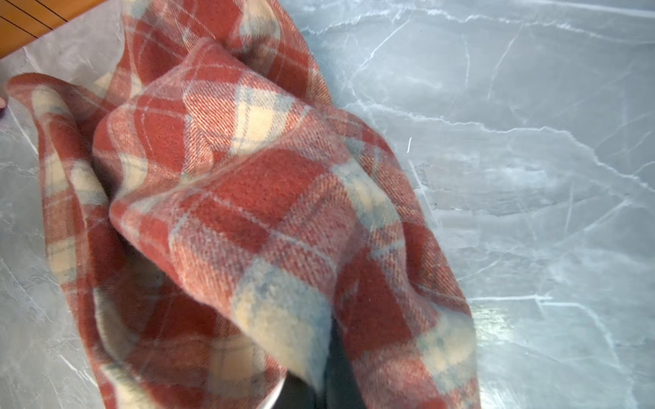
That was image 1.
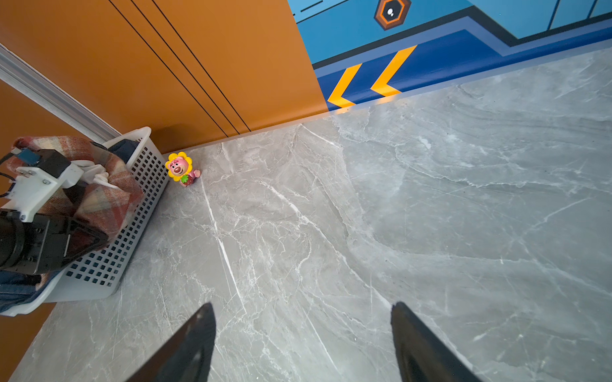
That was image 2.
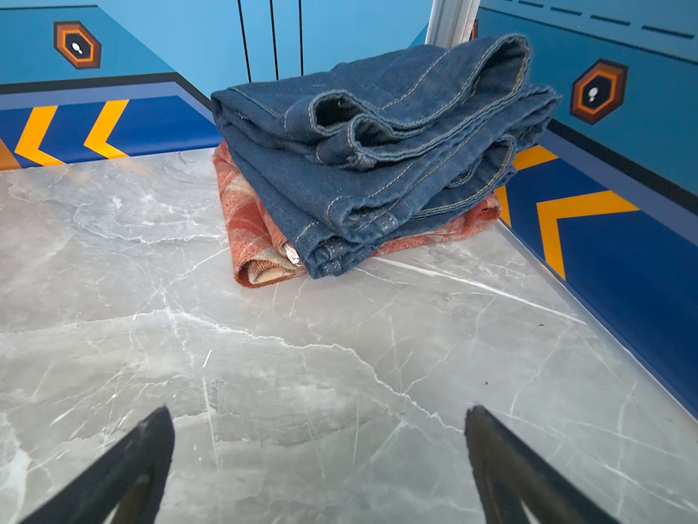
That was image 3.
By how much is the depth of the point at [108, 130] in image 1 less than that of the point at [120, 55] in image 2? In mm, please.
233 millimetres

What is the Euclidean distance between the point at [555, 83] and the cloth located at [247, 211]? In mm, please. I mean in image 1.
221 millimetres

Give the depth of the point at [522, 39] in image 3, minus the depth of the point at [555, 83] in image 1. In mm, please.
40 millimetres

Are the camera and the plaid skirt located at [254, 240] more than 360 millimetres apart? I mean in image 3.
Nope

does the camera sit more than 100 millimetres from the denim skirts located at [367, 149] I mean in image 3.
Yep

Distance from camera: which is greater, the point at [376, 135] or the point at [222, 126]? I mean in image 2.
The point at [222, 126]

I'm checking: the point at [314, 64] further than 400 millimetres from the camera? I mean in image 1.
Nope

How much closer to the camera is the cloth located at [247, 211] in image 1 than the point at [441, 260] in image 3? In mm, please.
178 millimetres

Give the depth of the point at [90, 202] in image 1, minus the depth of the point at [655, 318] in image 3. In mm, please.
-77 millimetres

